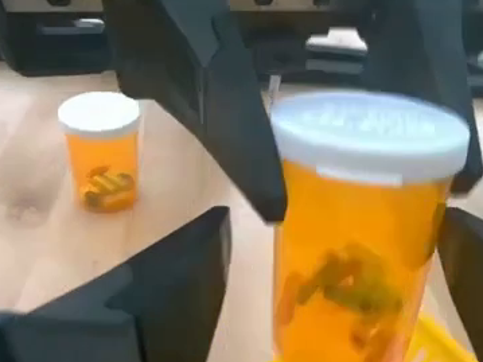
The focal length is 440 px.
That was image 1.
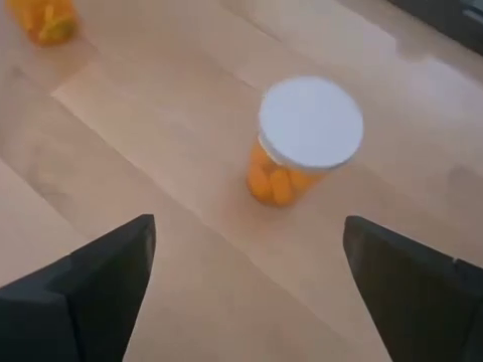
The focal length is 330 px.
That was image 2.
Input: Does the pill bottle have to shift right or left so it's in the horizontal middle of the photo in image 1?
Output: left
